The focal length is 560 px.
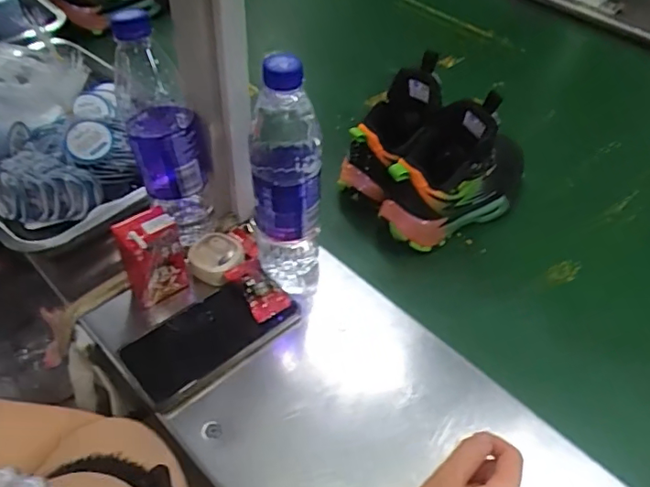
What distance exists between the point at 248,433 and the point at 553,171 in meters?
0.517

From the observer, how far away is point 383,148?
0.615 meters

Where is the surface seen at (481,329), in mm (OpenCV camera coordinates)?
(167, 92, 597)

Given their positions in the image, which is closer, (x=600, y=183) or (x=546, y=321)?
(x=546, y=321)

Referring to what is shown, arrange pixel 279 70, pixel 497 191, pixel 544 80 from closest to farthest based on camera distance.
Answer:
pixel 279 70
pixel 497 191
pixel 544 80

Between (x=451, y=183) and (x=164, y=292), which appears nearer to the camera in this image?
(x=164, y=292)

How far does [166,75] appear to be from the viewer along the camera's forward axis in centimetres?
49.6

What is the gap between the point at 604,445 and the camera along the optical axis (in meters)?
0.552

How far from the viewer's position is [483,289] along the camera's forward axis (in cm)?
61.6

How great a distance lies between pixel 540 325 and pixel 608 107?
17.48 inches

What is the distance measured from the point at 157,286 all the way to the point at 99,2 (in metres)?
0.630

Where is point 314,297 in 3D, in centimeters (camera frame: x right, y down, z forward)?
(-1.1, 5.4, 55.8)

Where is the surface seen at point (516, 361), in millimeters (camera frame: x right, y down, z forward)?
(201, 123, 585)

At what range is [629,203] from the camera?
0.709 metres

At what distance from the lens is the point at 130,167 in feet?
1.991

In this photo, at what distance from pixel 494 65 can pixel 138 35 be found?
66.1 cm

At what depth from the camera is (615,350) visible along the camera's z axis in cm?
58.7

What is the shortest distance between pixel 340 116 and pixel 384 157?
0.190 m

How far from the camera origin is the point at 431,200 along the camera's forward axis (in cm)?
59.3

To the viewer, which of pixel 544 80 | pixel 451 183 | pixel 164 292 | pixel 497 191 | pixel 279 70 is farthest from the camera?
pixel 544 80

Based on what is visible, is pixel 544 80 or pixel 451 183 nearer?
pixel 451 183

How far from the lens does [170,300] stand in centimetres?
55.4

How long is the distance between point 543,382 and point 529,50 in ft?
2.073
